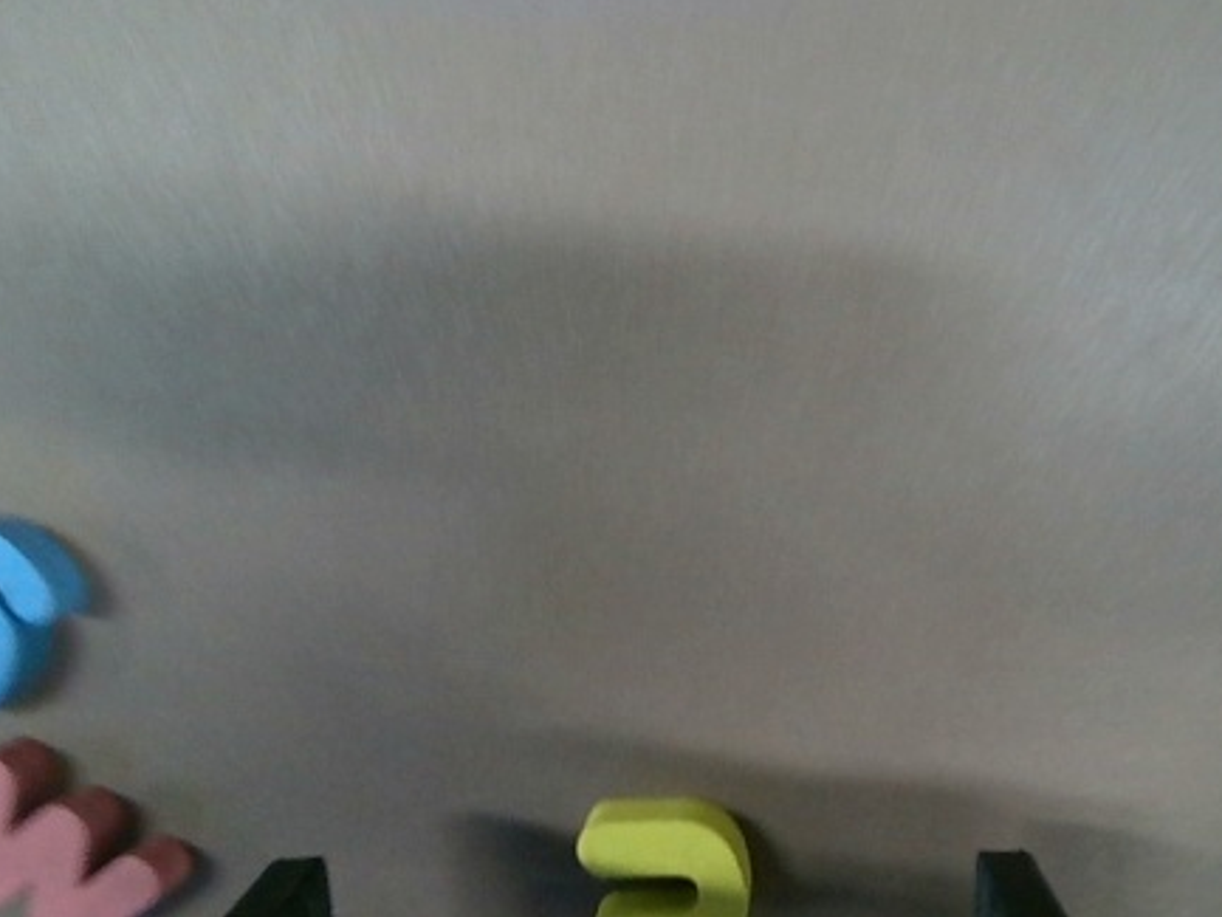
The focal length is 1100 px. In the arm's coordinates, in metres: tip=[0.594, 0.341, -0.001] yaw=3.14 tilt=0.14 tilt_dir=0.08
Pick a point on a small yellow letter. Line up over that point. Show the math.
Small yellow letter: at (670, 881)
Spot straight below the gripper: (656, 870)
Offset right in the picture ≈ 0.002 m
Offset up in the picture ≈ -0.002 m
Picture right, in the arm's axes = (cos(yaw), sin(yaw)) = (cos(3.14), sin(3.14)) = (-1.000, 0.002)
Picture up, in the arm's axes = (-sin(yaw), cos(yaw)) = (-0.002, -1.000)
Move = offset right × picture right + offset up × picture up = 0.002 × (-1.000, 0.002) + (-0.002) × (-0.002, -1.000) = (-0.002, 0.002) m
New position = tip + move = (0.594, 0.341) + (-0.002, 0.002) = (0.592, 0.343) m
Distance to move = √((-0.002)² + 0.002²) = 0.003 m
Lined up already (within 0.02 m)? 0.003 < 0.02, so yes
